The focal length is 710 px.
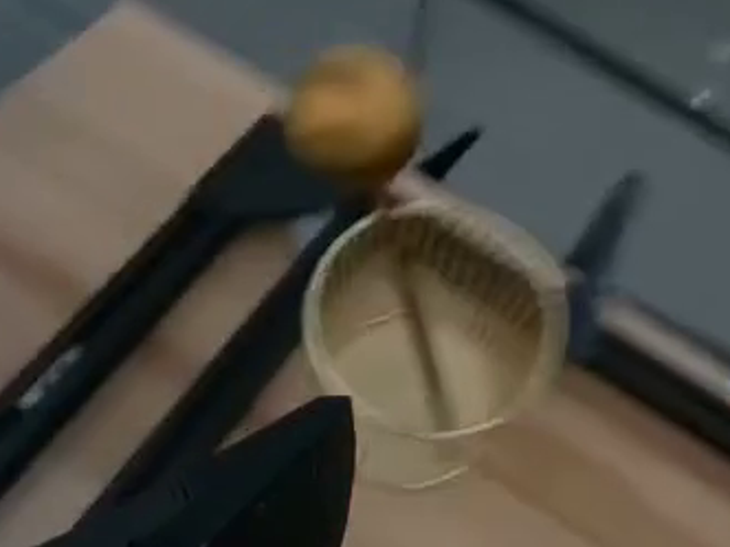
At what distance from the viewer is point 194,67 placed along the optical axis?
1.242 feet

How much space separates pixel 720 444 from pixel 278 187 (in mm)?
230

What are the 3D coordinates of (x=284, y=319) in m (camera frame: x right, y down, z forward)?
(-0.032, 0.020, 0.312)

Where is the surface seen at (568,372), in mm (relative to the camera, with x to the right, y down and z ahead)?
(94, 46, 317)

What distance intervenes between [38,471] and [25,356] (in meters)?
0.045

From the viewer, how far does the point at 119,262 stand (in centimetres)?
32.4

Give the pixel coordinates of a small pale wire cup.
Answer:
[434, 335]

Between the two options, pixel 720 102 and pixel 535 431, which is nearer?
pixel 535 431

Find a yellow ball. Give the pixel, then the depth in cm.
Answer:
(357, 113), 21.4 cm

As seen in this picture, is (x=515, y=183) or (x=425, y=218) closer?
(x=425, y=218)

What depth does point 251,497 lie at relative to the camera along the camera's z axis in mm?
72

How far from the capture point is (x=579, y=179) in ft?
4.420

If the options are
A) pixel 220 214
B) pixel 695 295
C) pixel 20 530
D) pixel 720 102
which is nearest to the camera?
pixel 20 530

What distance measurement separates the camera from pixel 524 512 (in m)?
0.292

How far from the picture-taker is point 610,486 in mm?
296

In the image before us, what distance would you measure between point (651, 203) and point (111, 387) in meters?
1.230

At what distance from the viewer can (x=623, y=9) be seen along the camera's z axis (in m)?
1.548

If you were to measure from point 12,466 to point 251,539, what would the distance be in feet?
0.811

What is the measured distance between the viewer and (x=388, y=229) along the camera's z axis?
311mm
